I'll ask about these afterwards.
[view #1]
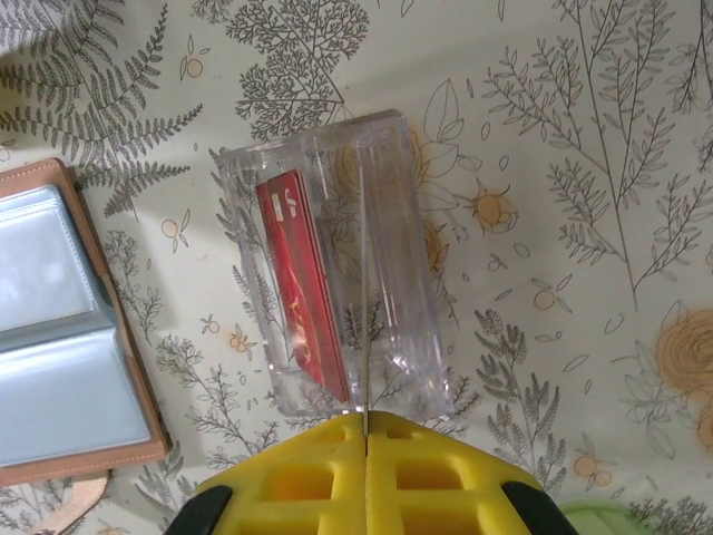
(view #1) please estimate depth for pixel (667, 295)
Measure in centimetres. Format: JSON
{"answer_cm": 19}
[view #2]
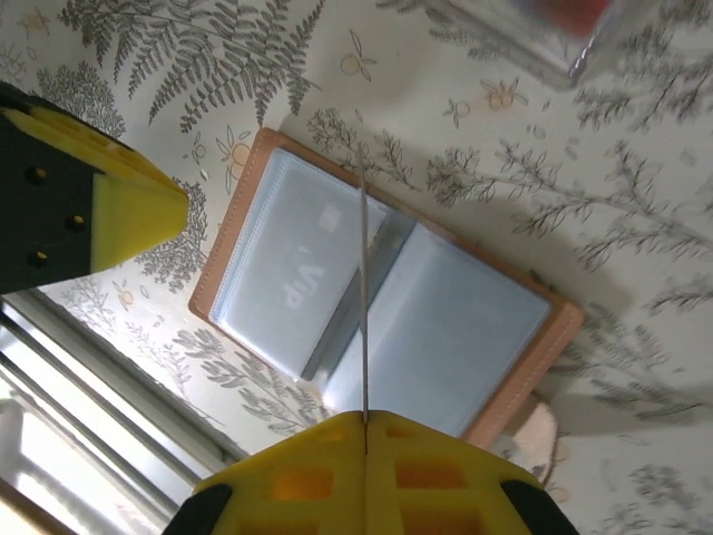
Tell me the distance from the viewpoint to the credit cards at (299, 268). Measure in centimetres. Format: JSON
{"answer_cm": 20}
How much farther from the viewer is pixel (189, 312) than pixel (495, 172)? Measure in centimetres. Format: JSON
{"answer_cm": 7}
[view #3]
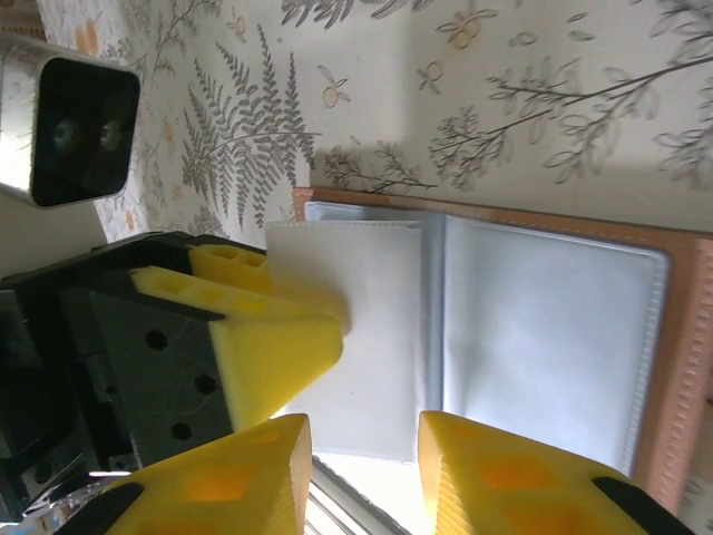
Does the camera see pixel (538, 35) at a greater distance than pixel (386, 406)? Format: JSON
{"answer": false}
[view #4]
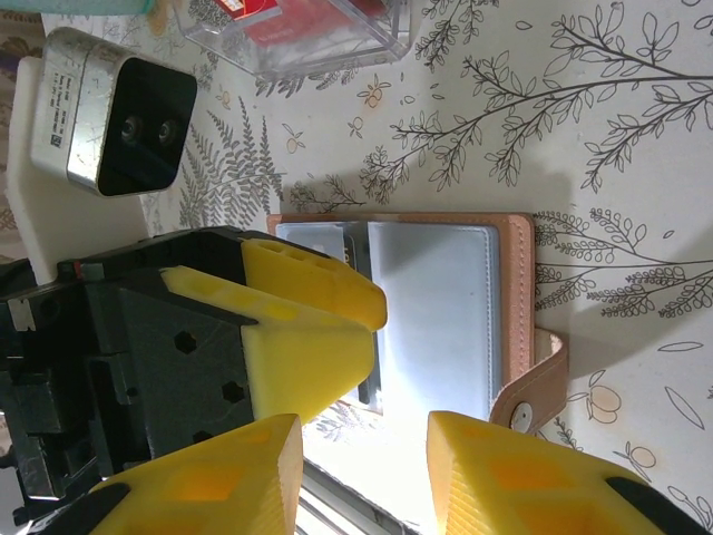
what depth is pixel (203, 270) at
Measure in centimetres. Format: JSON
{"answer_cm": 17}
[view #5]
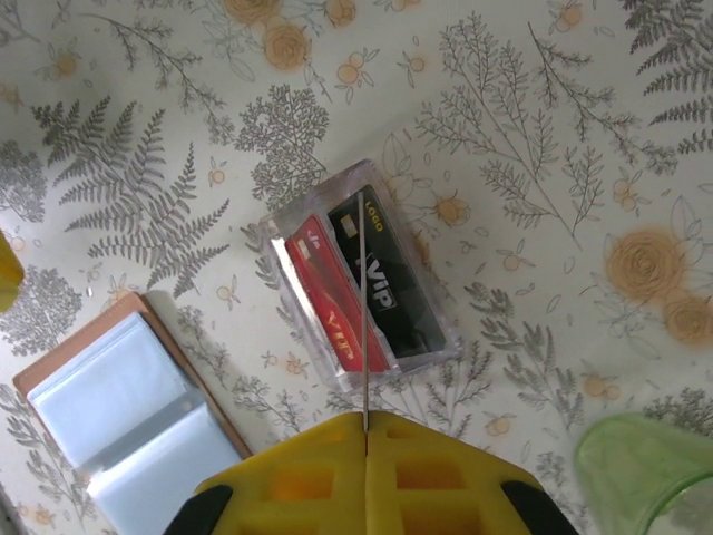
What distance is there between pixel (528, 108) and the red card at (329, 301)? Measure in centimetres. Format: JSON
{"answer_cm": 16}
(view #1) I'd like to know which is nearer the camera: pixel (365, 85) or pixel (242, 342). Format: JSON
{"answer": "pixel (365, 85)"}
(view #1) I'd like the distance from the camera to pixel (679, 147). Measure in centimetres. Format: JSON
{"answer_cm": 18}
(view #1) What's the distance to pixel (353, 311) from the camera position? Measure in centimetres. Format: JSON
{"answer_cm": 21}
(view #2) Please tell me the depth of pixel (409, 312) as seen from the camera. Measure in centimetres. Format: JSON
{"answer_cm": 18}
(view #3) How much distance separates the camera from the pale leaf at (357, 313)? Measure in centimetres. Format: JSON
{"answer_cm": 15}
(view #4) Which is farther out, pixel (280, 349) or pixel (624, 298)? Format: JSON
{"answer": "pixel (624, 298)"}
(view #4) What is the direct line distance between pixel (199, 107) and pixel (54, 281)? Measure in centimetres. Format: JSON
{"answer_cm": 20}
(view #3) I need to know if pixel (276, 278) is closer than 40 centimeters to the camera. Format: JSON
{"answer": true}
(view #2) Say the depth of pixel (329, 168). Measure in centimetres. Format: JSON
{"answer_cm": 19}
